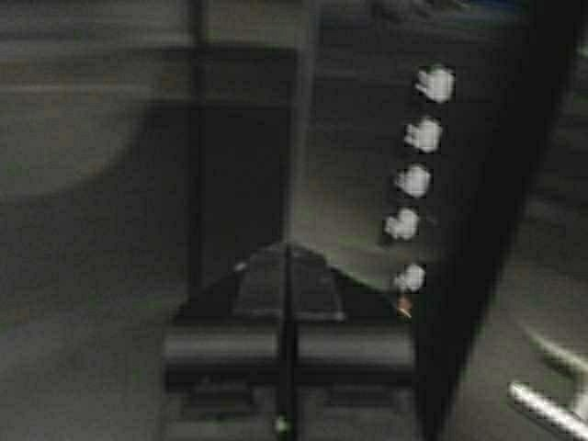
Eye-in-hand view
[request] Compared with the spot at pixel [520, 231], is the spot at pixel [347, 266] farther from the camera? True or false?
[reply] False
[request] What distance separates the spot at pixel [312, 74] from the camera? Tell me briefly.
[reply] Close to 262 millimeters.
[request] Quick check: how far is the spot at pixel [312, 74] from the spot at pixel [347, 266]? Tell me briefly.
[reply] About 150 millimeters, straight-line.
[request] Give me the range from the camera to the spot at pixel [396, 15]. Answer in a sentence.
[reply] Its depth is about 286 millimeters.
